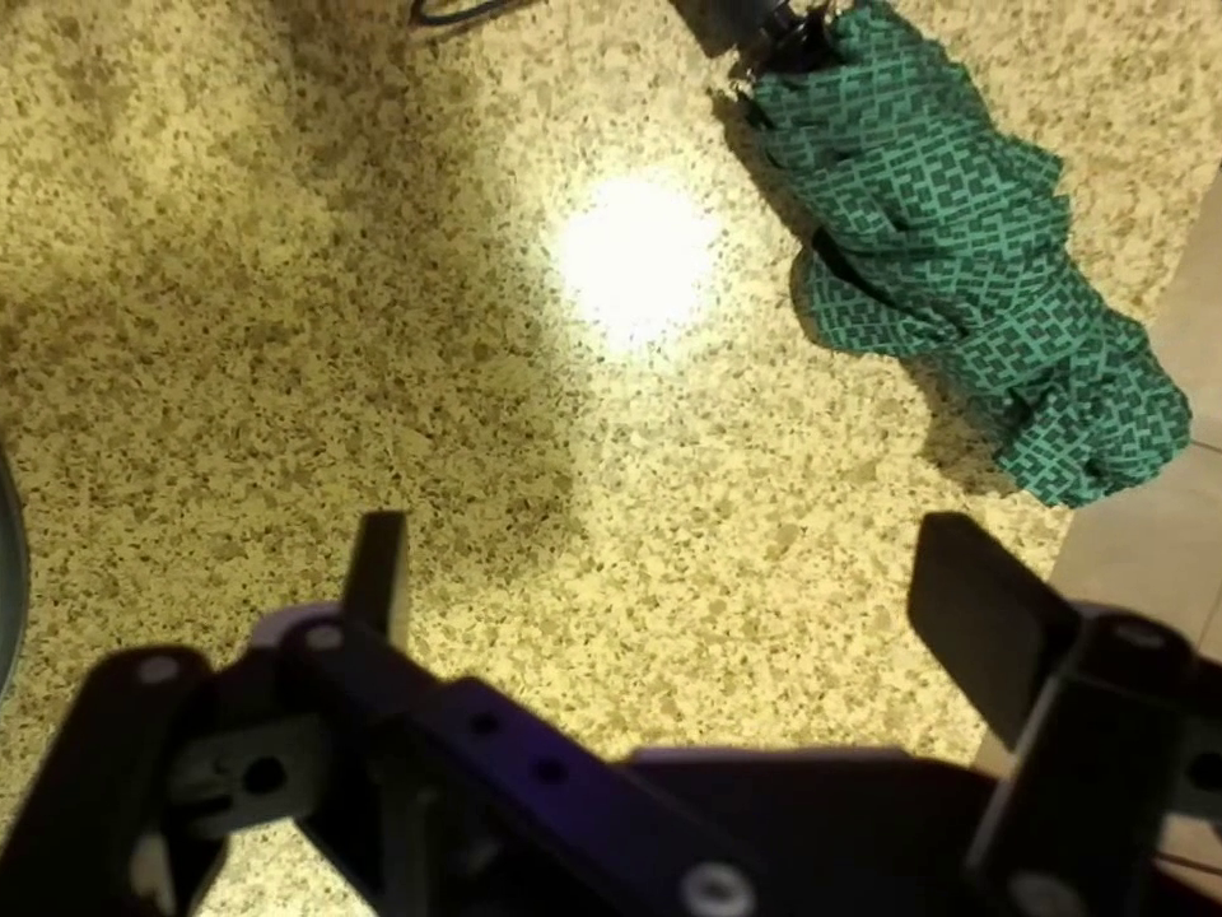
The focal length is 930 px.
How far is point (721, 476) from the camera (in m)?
0.39
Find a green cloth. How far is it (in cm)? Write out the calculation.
Location: (970, 242)
Edges: (839, 64), (1077, 507)
Apparent span = √((1077 − 839)² + (507 − 64)²) = 503 px
Actual span ≈ 18.5 cm
Distance = focal length × actual span / apparent span = 930 × 18.5 / 503 = 34.2 cm
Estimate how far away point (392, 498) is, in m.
0.38
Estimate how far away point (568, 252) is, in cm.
37.0
